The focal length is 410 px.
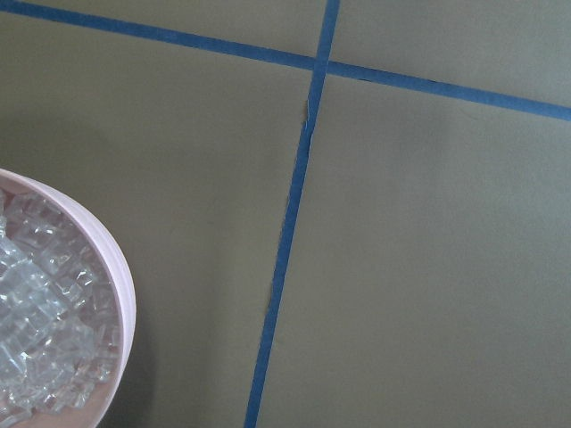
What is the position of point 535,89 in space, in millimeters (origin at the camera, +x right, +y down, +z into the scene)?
(198, -98, 327)

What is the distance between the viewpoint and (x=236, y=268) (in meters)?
0.34

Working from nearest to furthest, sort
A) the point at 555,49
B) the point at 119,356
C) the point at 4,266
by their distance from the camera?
1. the point at 119,356
2. the point at 4,266
3. the point at 555,49

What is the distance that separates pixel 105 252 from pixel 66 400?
12.5cm

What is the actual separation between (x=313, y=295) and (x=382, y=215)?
0.285 feet

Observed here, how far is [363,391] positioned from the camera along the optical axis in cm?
34.8

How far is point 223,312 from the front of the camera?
13.51 inches

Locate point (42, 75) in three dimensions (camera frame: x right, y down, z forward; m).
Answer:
(-0.195, -0.110, 0.329)

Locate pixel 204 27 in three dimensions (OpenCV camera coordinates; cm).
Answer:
(-6.4, -14.6, 32.5)

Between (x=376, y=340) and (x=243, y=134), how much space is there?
202 mm

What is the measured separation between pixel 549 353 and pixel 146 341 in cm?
33.8

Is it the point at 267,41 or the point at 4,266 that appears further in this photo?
the point at 267,41

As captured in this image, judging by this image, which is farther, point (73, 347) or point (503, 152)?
point (503, 152)

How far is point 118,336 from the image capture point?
285 millimetres

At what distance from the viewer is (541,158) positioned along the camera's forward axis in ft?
1.09

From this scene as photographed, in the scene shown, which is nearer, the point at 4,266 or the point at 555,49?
the point at 4,266

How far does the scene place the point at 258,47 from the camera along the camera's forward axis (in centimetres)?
32.5

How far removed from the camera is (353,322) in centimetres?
34.3

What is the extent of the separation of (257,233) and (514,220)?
210 millimetres

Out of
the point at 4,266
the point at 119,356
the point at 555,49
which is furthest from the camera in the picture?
the point at 555,49

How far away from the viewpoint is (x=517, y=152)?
331 millimetres

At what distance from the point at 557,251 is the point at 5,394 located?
17.02 inches

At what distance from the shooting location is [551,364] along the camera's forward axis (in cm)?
34.6
